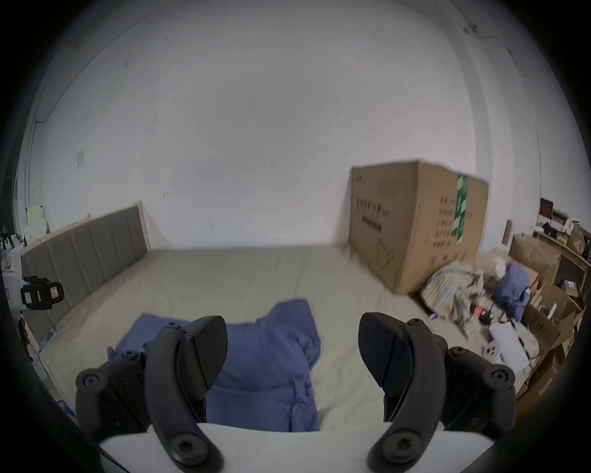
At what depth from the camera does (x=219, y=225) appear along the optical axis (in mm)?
1082

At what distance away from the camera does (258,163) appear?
3.225 ft

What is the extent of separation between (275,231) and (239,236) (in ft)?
0.786

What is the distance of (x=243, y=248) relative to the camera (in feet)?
3.564

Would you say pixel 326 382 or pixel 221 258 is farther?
pixel 221 258

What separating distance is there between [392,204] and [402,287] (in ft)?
1.085

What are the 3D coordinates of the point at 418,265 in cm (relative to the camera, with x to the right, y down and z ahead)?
(46.4, 10.8, 55.4)

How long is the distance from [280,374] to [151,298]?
61.2 cm

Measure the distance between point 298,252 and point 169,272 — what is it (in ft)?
2.438

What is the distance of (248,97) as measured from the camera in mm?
837

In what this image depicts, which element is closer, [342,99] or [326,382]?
[326,382]

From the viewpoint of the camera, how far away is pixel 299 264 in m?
0.883

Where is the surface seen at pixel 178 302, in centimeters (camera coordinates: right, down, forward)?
(-45.0, 25.4, 54.9)

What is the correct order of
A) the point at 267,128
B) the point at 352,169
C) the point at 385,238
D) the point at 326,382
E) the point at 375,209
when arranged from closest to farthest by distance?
the point at 326,382 < the point at 385,238 < the point at 375,209 < the point at 267,128 < the point at 352,169

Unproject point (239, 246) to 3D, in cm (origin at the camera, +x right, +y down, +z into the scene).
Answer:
(-37.5, 6.5, 112.6)

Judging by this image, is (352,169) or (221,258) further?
(352,169)

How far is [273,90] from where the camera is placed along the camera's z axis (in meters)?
0.831

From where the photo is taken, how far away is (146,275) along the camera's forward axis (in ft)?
2.319

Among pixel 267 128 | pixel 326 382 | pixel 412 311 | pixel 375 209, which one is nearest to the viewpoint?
pixel 326 382

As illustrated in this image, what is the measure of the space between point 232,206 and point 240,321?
0.756 m

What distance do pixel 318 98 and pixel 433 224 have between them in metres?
0.966

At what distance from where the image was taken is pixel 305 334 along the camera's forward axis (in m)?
0.428

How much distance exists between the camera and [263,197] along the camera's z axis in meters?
1.050
